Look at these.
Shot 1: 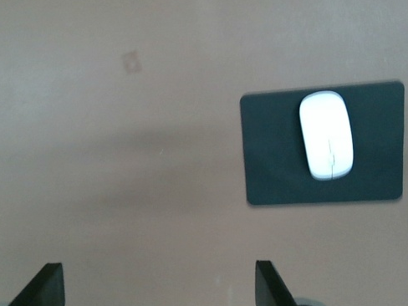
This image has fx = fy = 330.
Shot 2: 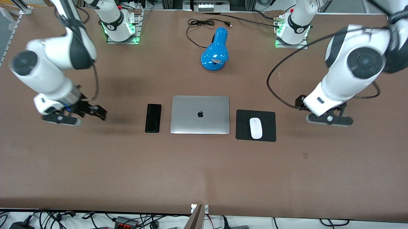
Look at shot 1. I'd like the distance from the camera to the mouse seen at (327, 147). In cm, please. It's 43.3 centimetres away.
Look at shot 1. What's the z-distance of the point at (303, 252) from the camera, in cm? Looks like 48.8 centimetres.
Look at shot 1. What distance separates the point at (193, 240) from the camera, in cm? The depth is 49.9 centimetres.
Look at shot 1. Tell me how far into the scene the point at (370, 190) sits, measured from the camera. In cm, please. Close to 46.0 centimetres.
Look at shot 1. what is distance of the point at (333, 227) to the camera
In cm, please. Looks like 47.6 centimetres.
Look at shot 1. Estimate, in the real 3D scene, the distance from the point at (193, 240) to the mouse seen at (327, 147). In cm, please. Approximately 23.5 centimetres.
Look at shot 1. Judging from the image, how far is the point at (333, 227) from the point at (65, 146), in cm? 41.4 centimetres or so.
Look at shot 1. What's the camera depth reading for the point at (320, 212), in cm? 47.3 centimetres from the camera.
